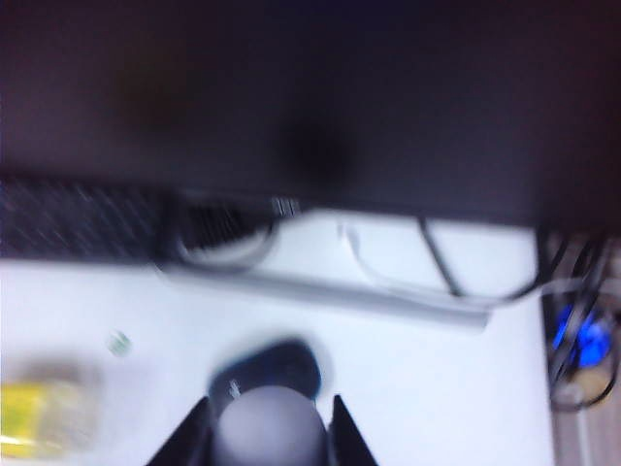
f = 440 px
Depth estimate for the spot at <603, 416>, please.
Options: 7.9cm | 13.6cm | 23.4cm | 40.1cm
40.1cm
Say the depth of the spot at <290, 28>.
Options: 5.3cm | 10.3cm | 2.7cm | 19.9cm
19.9cm
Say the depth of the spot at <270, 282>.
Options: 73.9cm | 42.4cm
42.4cm
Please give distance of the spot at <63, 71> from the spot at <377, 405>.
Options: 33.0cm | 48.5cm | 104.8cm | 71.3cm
33.0cm
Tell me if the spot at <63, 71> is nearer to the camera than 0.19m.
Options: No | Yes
No
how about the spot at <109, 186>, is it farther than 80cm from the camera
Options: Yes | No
No
